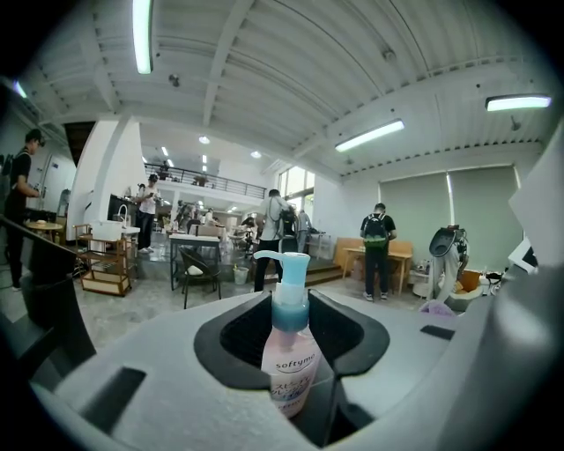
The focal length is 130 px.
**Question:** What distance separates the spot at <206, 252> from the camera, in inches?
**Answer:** around 91.8 in

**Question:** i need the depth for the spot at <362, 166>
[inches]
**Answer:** around 124.1 in

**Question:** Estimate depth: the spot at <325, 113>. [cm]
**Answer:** around 172.1 cm

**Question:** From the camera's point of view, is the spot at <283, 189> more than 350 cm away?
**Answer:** yes

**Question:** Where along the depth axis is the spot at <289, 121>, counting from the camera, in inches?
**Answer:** around 78.6 in

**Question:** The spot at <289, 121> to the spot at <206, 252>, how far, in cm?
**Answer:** around 287.0 cm

